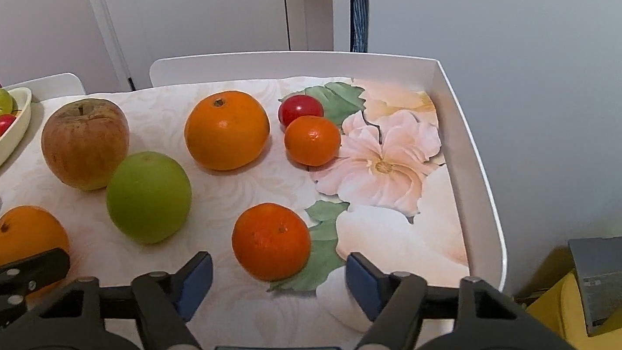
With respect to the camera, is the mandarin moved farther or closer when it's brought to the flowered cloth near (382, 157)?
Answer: farther
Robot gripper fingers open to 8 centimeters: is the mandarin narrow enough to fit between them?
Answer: yes
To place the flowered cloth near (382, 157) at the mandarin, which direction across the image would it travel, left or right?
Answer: left
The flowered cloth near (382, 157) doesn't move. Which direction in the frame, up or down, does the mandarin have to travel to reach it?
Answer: up
